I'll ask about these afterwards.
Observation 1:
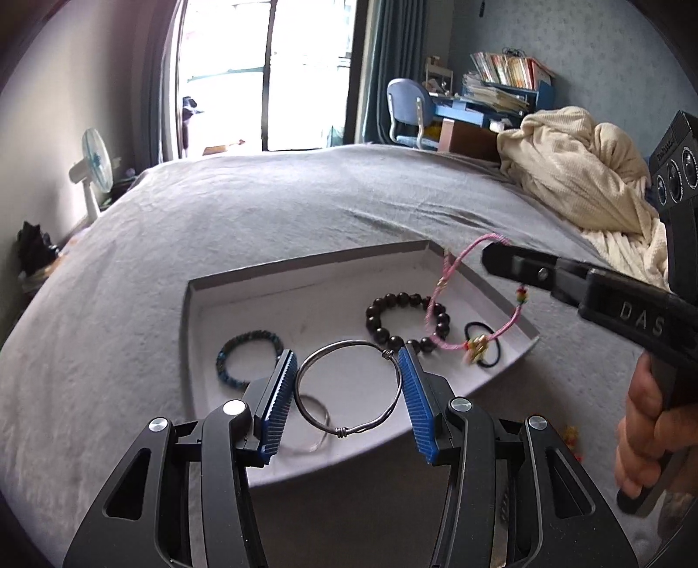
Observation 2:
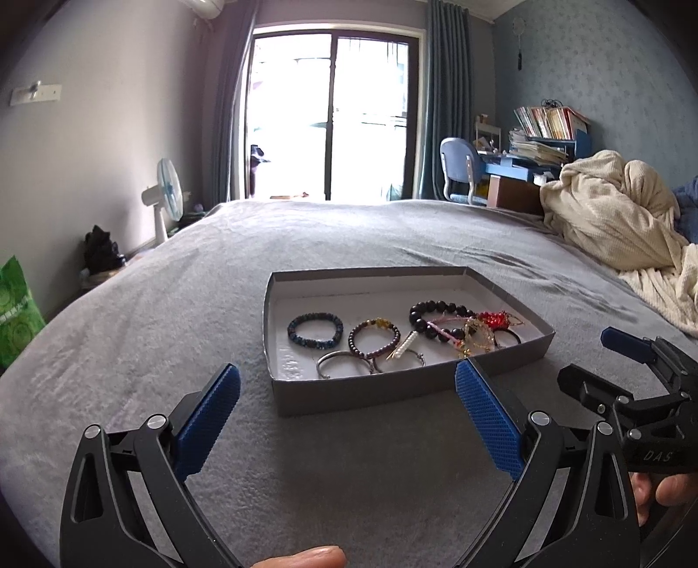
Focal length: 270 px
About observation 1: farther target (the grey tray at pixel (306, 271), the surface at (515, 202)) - The surface at (515, 202)
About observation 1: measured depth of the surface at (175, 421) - 14.9 centimetres
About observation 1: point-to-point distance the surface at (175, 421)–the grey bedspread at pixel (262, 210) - 37.8 centimetres
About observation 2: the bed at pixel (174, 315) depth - 27.7 centimetres
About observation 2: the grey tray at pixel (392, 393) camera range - 19.0 centimetres
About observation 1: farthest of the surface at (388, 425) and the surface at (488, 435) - The surface at (388, 425)
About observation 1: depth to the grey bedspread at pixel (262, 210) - 44.4 centimetres
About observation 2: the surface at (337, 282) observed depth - 35.1 centimetres
